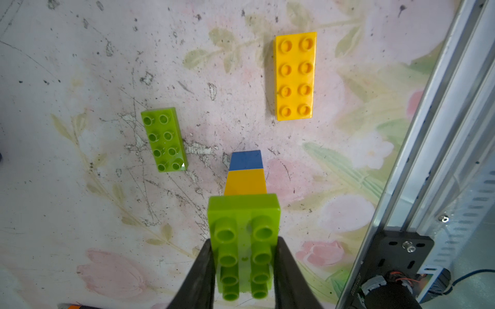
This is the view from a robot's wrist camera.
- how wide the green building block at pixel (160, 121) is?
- About 34 millimeters
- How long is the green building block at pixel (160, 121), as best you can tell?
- About 62 millimeters
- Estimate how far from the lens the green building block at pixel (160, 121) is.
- About 168 millimeters
